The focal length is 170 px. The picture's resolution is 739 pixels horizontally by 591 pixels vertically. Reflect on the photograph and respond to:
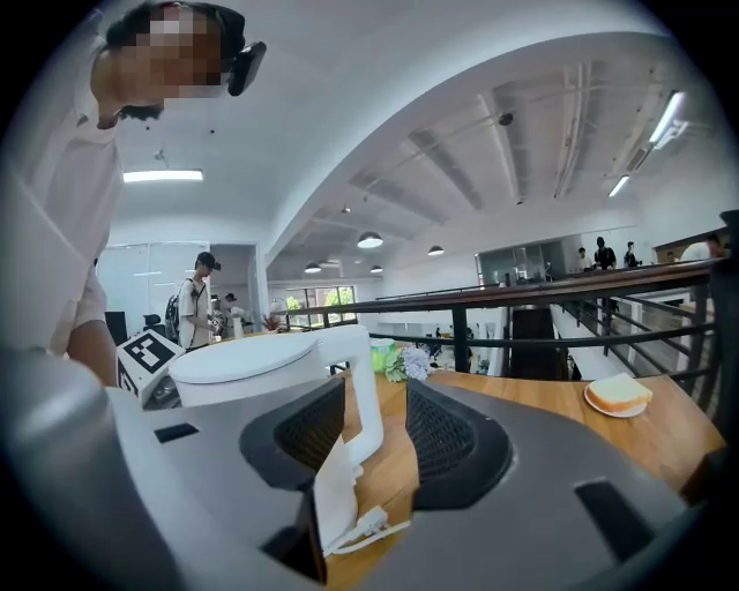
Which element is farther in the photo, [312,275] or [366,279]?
[366,279]

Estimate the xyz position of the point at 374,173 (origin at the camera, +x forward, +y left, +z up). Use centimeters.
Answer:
(319.7, -9.2, 249.2)

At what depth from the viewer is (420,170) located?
320.6cm

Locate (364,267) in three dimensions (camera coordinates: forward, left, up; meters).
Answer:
(6.483, 0.223, 1.011)

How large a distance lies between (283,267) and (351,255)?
7.935 feet

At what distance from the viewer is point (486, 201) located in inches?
175.02

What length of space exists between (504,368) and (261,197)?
6.25 meters

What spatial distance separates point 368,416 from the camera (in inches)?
7.61

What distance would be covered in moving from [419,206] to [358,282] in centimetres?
330.4

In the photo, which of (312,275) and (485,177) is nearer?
(485,177)

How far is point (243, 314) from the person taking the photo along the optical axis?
1576 mm

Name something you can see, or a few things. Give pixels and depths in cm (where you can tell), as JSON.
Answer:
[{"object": "white plate", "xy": [625, 413]}, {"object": "upright handle", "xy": [364, 393], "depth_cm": 19.2}, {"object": "paper tag", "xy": [147, 351]}]

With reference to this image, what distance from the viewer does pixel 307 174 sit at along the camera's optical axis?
1.76m

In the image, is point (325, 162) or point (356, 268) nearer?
point (325, 162)

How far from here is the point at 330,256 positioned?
19.496ft

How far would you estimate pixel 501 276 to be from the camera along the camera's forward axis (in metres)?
4.65

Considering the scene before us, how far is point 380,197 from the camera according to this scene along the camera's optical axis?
3.91 meters

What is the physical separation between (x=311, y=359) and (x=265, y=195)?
13.688ft
